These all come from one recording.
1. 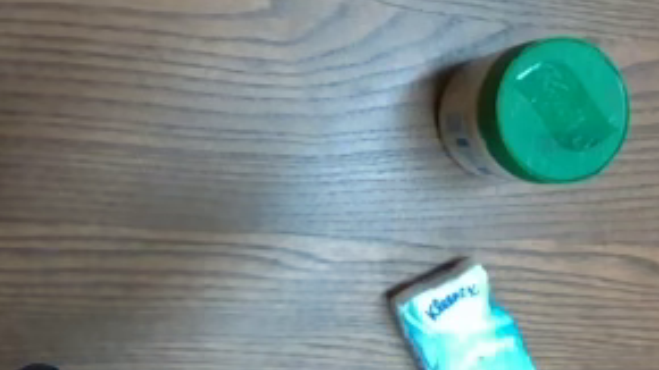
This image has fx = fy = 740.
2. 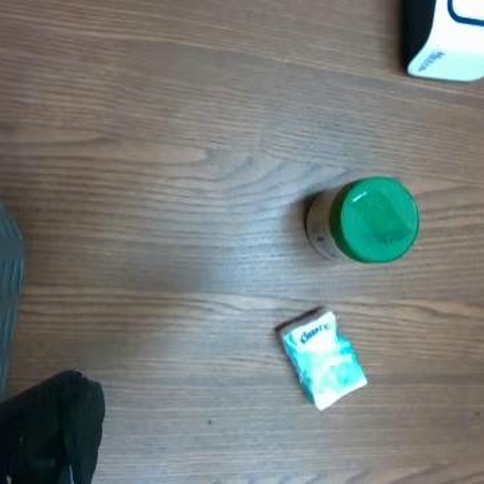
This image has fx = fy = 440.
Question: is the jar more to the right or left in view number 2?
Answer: right

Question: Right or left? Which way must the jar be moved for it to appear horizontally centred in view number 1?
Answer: left

